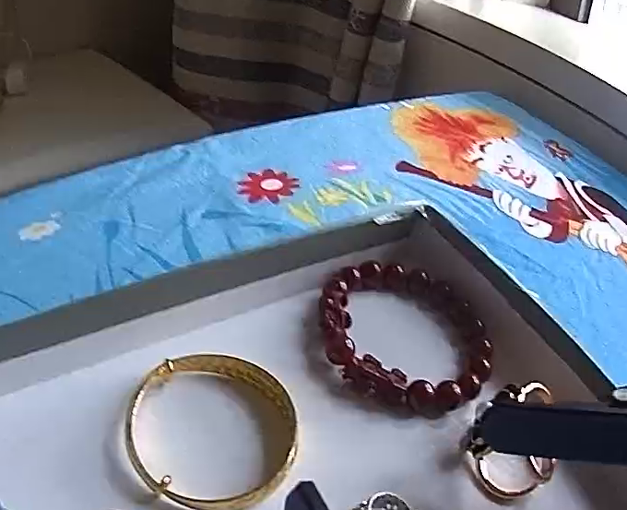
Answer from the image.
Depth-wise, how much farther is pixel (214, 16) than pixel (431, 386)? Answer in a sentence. The additional distance from the camera to pixel (214, 16), beyond pixel (431, 386), is 52.9cm.
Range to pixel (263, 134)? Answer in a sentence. The distance between the lens and pixel (263, 134) is 37.4cm.
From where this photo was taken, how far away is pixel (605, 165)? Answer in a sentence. Pixel (605, 165) is at a depth of 47.7cm.
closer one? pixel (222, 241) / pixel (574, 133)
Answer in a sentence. Measured from the camera, the closer of pixel (222, 241) and pixel (574, 133) is pixel (222, 241).
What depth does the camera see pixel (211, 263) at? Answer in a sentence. The camera sees pixel (211, 263) at a depth of 21.3cm.
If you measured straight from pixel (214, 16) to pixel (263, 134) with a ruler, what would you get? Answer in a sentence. In the real scene, pixel (214, 16) and pixel (263, 134) are separated by 45.3cm, point to point.
